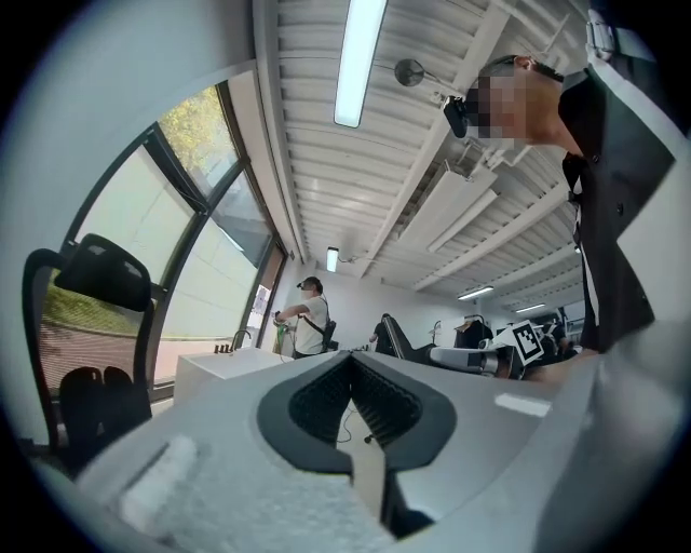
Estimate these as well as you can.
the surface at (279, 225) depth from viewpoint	266.1 cm.
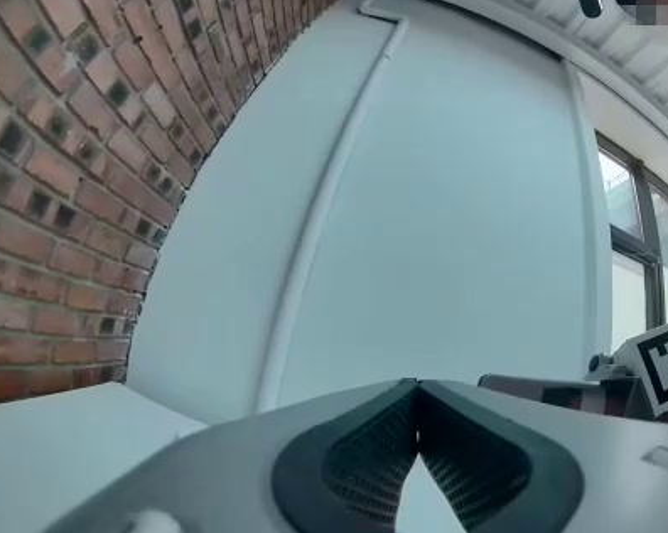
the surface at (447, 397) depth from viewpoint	8.5 cm.
